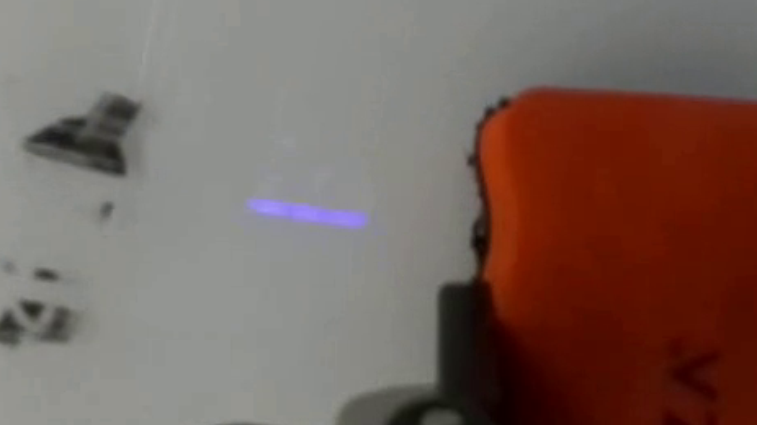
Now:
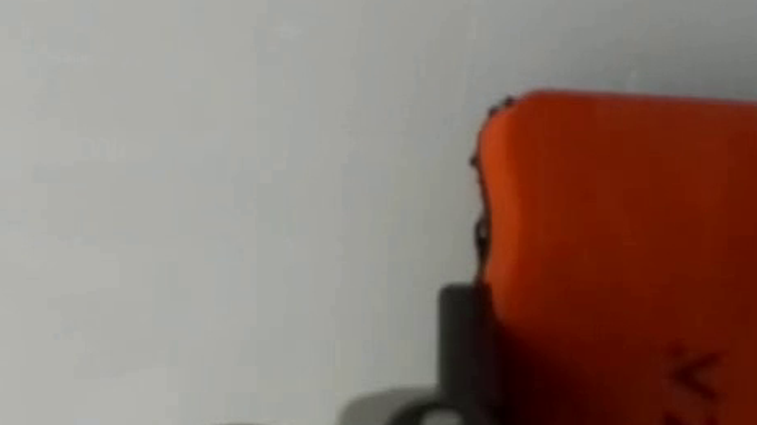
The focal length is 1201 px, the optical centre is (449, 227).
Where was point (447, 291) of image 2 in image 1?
on the gripper
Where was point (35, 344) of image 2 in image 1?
out of view
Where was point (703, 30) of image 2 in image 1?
out of view
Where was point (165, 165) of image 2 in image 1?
out of view
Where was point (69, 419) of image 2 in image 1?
out of view
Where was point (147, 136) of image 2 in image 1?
out of view
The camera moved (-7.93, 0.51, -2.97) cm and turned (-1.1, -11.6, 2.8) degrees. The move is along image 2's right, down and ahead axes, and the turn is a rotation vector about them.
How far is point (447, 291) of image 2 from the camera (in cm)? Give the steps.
Same point in image 1: it moves with the camera, so can't triangulate
Estimated depth ≈ 15.9 cm
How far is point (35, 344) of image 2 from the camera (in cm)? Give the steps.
Same point in image 1: out of view, so can't triangulate
Estimated depth ≈ 17.6 cm
